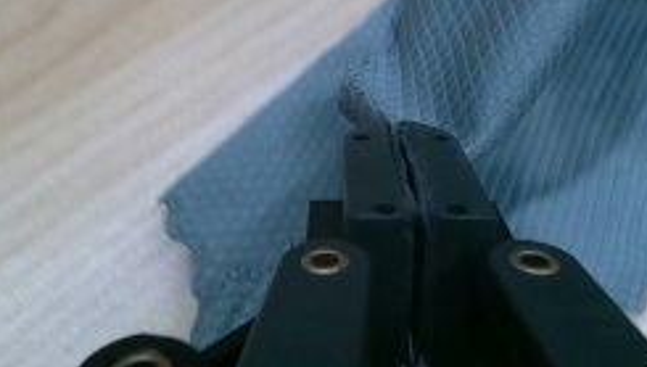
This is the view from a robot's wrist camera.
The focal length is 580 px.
Q1. whats closer to the camera the cloth near (627, 85) or the point at (542, 273)
A1. The point at (542, 273)

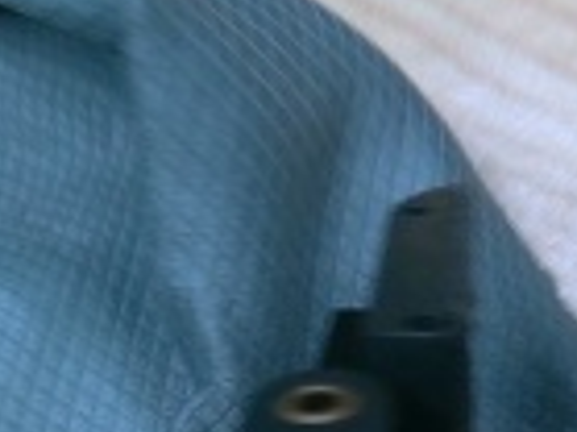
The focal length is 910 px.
Q2. whats closer to the camera the cloth near (14, 213) or the point at (159, 384)
A2. The point at (159, 384)

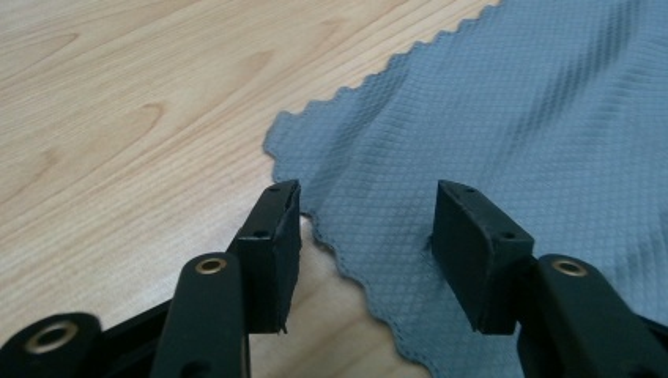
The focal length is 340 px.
Q3. whats closer to the camera the cloth near (504, 118) or the point at (194, 273)
A3. The point at (194, 273)

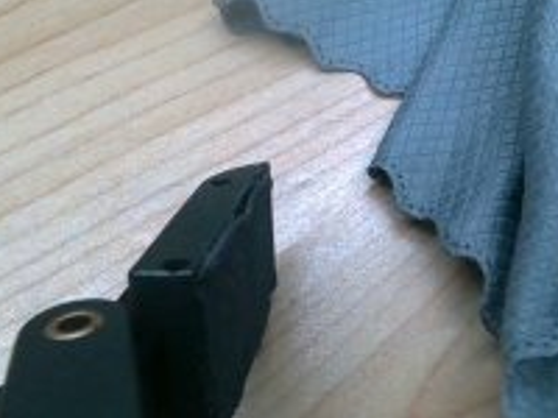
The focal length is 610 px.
Q4. whats closer to the camera the point at (112, 405) or the point at (244, 305)
A4. The point at (112, 405)

